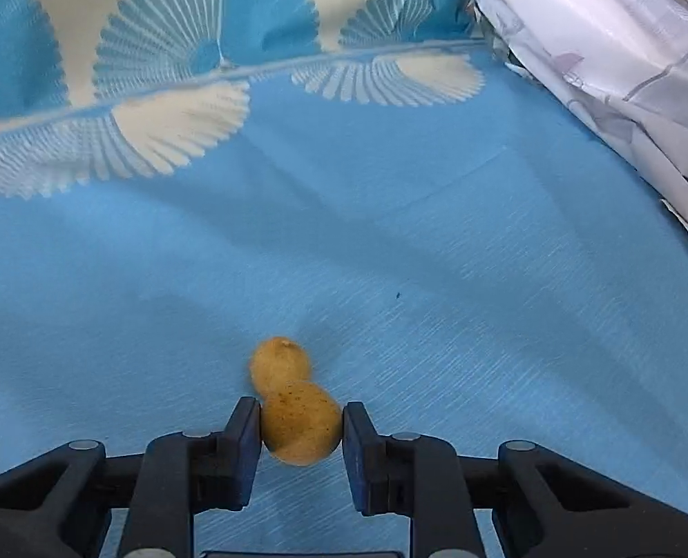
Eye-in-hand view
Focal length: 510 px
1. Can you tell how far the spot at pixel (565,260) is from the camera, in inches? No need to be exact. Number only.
11
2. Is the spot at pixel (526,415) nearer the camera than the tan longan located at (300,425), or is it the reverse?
tan longan located at (300,425)
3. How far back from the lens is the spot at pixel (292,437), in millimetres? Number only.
129
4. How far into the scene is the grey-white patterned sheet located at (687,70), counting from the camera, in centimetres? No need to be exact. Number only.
39
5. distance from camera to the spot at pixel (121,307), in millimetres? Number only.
225
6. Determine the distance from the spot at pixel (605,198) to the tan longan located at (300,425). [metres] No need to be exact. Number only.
0.32
